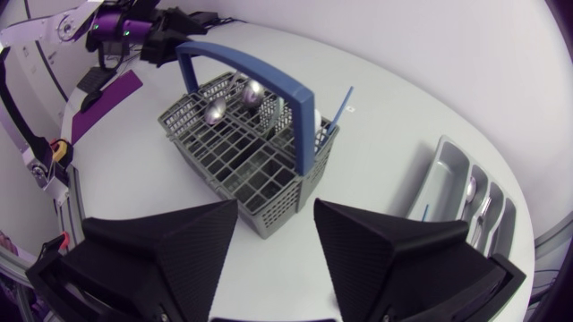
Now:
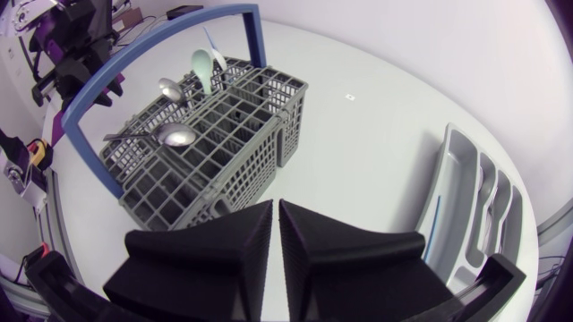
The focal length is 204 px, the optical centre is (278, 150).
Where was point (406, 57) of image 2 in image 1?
[410, 68]
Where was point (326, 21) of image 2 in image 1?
[333, 31]
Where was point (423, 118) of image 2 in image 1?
[420, 129]
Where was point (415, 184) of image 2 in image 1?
[404, 192]
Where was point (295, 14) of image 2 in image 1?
[304, 24]
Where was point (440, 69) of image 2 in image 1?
[442, 79]
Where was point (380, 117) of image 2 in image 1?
[377, 128]
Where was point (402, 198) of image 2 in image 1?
[390, 204]
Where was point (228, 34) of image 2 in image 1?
[241, 43]
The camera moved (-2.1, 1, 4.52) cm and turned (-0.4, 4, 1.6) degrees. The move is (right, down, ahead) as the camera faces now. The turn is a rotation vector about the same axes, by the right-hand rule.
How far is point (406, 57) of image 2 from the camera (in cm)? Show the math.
Same point in image 1: (410, 68)
Lens distortion: too large to triangulate
Depth ≈ 47.0 cm
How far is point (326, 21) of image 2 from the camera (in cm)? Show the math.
Same point in image 1: (333, 31)
Lens distortion: too large to triangulate
Depth ≈ 56.1 cm
